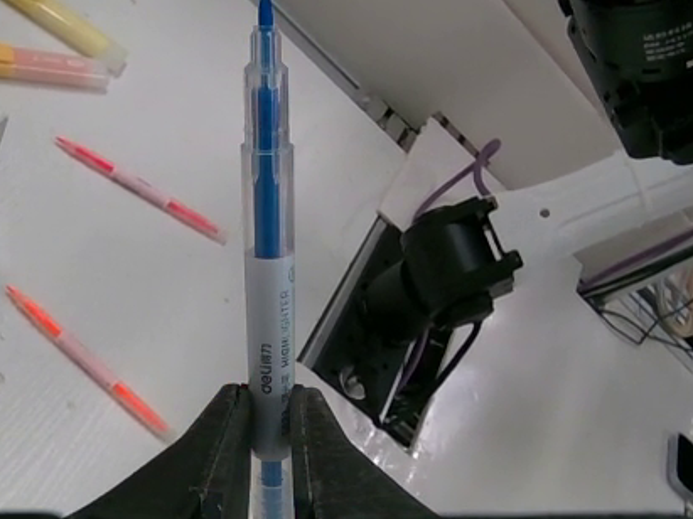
Guess how far point (193, 85) is from the lens. Answer in centimetres. No need to be exact. Write numbers in words.
Fifty-nine centimetres
distance from camera to point (422, 42) in centimetres? No need to be exact. Write numbers in words.
Seventy-six centimetres
Depth to point (419, 120), please. Answer in centimetres. No need to be exact. Write numbers in words.
Eighty-one centimetres
Could you tell me how far apart point (193, 85) and point (582, 24) really are in centimetres? No need to be exact. Write numbers in words.
Forty-two centimetres
Where along the depth axis is point (312, 454), counting from the camera in centimetres? No need to be exact. Write numbers in words.
Ten centimetres
Need depth of point (673, 403) from the camera. Answer in centimetres. No need to be exact. Write numbers in words.
Eighty-six centimetres
